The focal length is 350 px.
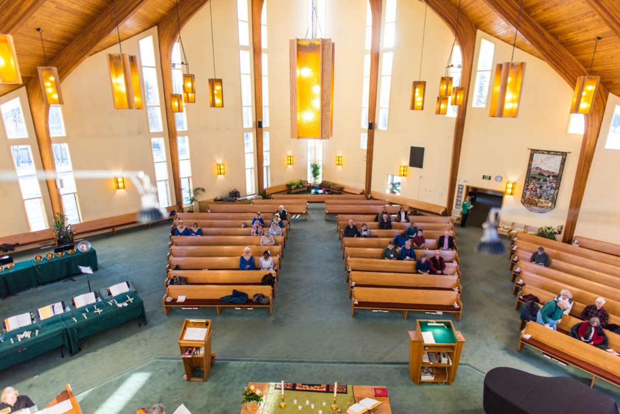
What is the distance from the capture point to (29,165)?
10.3 metres

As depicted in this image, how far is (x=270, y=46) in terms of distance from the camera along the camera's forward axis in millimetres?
15211

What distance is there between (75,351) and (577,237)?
13197 millimetres

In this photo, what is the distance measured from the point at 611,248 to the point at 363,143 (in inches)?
376

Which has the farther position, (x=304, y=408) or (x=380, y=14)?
(x=380, y=14)

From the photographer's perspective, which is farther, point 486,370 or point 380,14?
point 380,14

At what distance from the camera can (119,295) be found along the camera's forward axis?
7.15 m

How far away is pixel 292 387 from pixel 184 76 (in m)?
9.09

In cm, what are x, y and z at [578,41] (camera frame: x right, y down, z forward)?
(650, -400, 855)

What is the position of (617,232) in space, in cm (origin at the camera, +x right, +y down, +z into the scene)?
(875, 73, 1005)

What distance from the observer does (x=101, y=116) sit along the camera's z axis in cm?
1158

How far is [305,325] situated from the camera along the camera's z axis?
7.18 meters

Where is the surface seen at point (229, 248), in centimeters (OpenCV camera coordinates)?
(-208, 107, 908)

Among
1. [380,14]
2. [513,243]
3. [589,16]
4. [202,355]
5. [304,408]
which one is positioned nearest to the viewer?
[304,408]

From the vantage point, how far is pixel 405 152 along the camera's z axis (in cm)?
1463

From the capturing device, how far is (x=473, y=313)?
7.71 metres

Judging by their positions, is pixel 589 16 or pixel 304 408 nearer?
pixel 304 408

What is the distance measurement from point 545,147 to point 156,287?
1209 centimetres

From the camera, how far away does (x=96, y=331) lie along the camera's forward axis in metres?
6.64

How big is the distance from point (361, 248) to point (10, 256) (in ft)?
30.0

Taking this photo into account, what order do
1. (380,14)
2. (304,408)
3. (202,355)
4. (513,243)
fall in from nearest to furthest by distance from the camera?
(304,408)
(202,355)
(513,243)
(380,14)

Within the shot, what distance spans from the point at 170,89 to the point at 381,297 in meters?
10.5

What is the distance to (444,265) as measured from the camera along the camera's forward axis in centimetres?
831
